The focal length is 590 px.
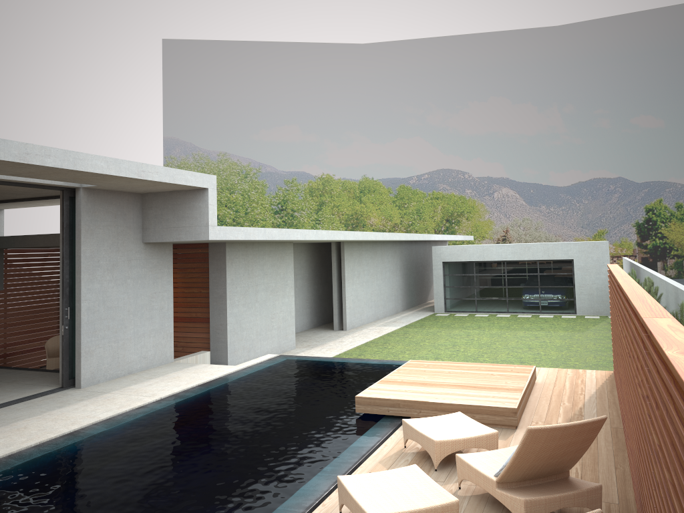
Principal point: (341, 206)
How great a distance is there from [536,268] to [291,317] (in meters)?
11.5

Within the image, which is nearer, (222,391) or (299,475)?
(299,475)

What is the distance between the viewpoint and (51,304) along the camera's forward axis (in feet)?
50.1

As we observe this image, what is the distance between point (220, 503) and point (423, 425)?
2.18m

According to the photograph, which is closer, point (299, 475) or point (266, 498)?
point (266, 498)

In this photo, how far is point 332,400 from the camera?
27.4ft

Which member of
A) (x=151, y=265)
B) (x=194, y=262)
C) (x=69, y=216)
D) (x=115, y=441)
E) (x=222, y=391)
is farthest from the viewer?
(x=194, y=262)

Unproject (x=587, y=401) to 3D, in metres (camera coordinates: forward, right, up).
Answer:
(7.89, 3.28, -2.60)

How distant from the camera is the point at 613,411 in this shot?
7.36 metres

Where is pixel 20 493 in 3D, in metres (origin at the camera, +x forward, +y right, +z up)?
(5.38, -2.93, -2.62)

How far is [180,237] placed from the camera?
1067 centimetres

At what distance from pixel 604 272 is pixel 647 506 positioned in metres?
20.4

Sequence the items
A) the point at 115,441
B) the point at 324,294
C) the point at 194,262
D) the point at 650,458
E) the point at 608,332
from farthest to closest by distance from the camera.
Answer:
1. the point at 324,294
2. the point at 608,332
3. the point at 194,262
4. the point at 115,441
5. the point at 650,458

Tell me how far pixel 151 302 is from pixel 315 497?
274 inches

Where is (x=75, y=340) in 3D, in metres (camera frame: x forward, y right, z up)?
(9.74, -4.40, -2.20)

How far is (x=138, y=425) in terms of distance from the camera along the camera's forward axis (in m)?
7.41

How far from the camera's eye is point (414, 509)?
13.7 ft

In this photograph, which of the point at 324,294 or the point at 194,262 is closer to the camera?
the point at 194,262

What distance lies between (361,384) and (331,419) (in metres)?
1.87

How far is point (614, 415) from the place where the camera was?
7.19 meters

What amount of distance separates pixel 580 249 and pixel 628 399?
18894 mm

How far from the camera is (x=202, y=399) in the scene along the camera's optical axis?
28.2 feet

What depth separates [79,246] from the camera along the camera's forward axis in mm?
9692
